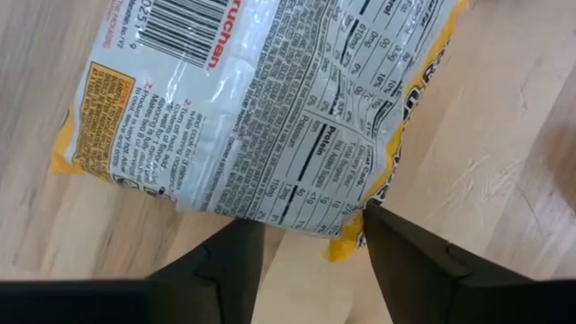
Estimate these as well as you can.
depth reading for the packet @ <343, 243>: 4.2 inches
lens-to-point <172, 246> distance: 5.2 inches
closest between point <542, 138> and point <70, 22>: point <70, 22>
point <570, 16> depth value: 5.1 inches
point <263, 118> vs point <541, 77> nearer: point <263, 118>
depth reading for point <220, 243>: 2.9 inches
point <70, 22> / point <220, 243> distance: 4.4 inches
